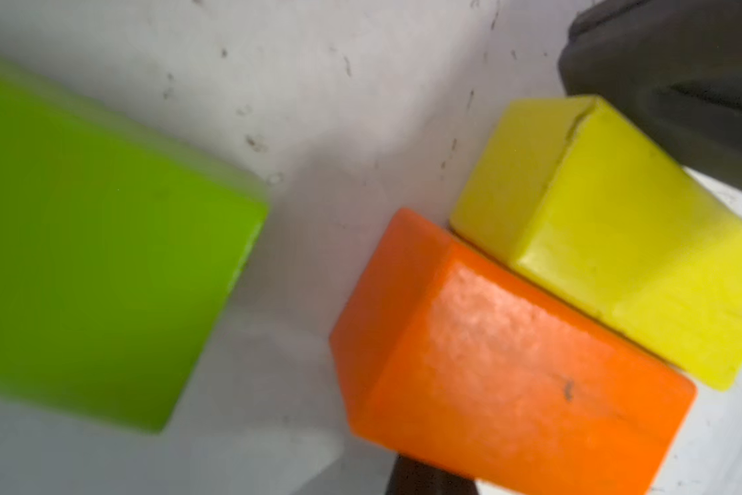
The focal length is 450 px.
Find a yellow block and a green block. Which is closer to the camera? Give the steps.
Yellow block: at (581, 206), depth ≈ 7.4 cm
Green block: at (30, 245), depth ≈ 4.8 cm
Compare the depths: 4.8 < 7.4
Answer: green block
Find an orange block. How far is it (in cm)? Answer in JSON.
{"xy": [483, 378], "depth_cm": 7.0}
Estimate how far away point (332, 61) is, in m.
0.086
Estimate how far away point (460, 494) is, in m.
0.073
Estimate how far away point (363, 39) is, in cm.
8.7
